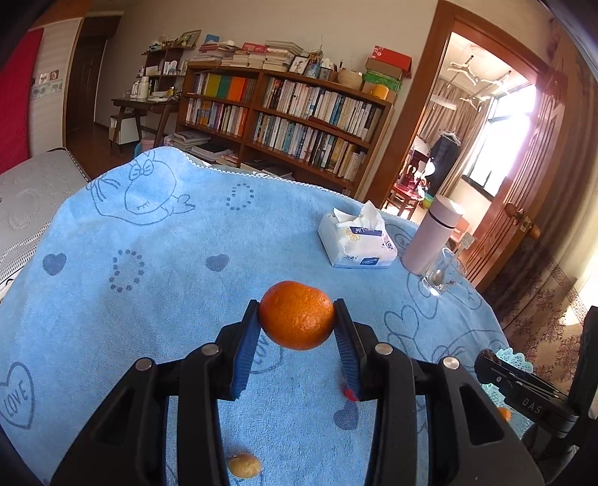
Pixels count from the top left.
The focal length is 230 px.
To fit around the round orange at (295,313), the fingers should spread 0.04 metres.
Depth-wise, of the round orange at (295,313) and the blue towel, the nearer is the round orange.
